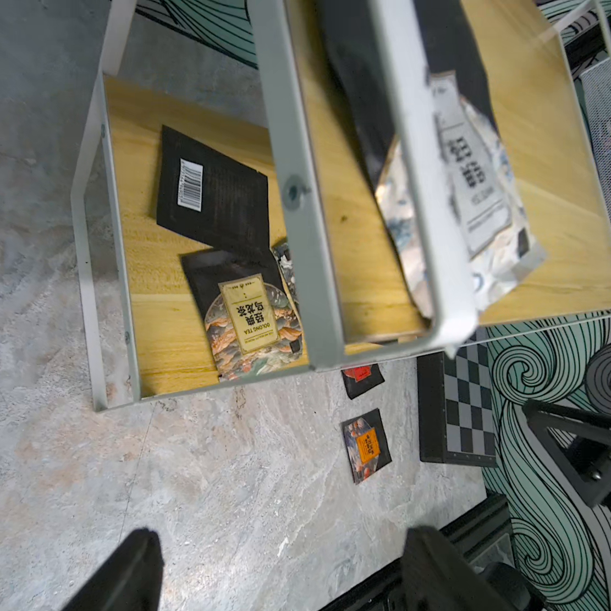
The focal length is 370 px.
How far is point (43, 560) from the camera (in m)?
0.31
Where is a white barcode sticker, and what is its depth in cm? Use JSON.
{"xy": [189, 188], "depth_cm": 25.8}
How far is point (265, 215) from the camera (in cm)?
29.9
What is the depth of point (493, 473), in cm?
79.0
